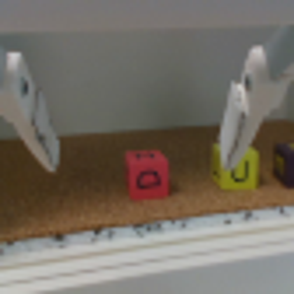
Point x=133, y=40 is 13.2 cm above the shelf.
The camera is 16.0 cm above the shelf.
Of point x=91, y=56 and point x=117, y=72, point x=117, y=72 is lower.
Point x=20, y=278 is 0.0 cm above the shelf.
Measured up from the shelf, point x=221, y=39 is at 13.1 cm.
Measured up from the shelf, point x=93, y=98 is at 4.8 cm.
